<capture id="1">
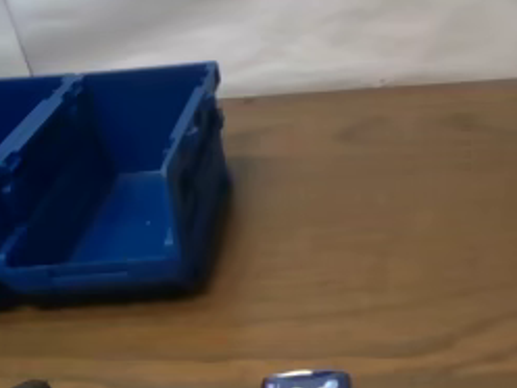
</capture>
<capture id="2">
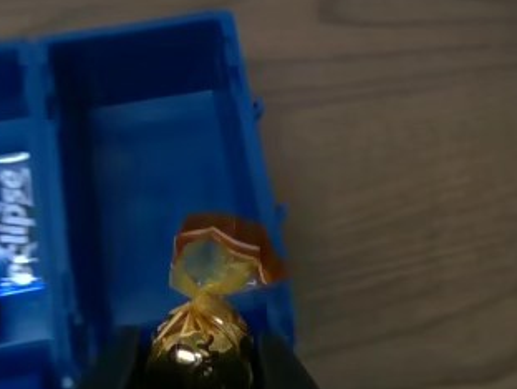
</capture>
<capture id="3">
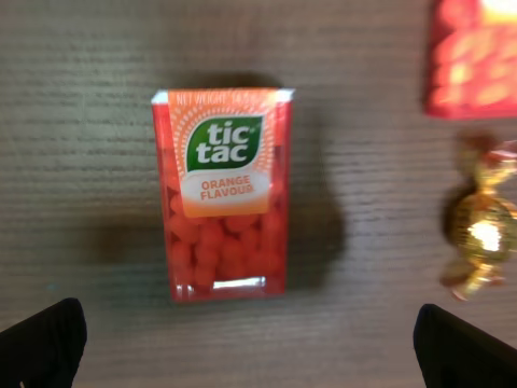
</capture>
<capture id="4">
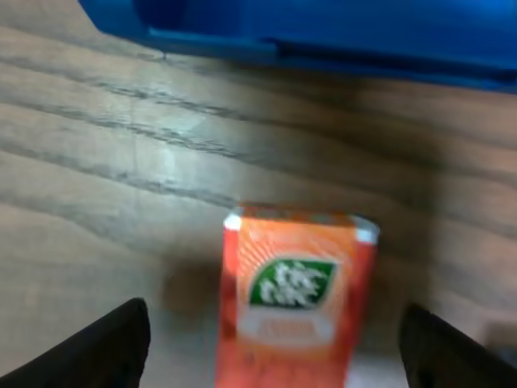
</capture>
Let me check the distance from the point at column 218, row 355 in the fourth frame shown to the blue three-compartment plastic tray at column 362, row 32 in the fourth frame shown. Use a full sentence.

The direct distance between the point at column 218, row 355 in the fourth frame shown and the blue three-compartment plastic tray at column 362, row 32 in the fourth frame shown works out to 0.099 metres.

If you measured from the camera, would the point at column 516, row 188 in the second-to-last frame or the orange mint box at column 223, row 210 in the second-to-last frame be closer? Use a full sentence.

Of the point at column 516, row 188 in the second-to-last frame and the orange mint box at column 223, row 210 in the second-to-last frame, the one in front from the camera's view is the orange mint box at column 223, row 210 in the second-to-last frame.

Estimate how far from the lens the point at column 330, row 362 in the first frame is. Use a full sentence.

The point at column 330, row 362 in the first frame appears at a camera distance of 0.339 metres.

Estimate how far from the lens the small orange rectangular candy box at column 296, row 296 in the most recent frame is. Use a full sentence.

Seen from the camera, the small orange rectangular candy box at column 296, row 296 in the most recent frame lies at a depth of 0.093 metres.

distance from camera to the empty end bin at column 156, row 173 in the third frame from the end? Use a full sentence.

The range from the camera to the empty end bin at column 156, row 173 in the third frame from the end is 0.323 metres.

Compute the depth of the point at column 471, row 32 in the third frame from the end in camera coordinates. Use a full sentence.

The range from the camera to the point at column 471, row 32 in the third frame from the end is 0.381 metres.

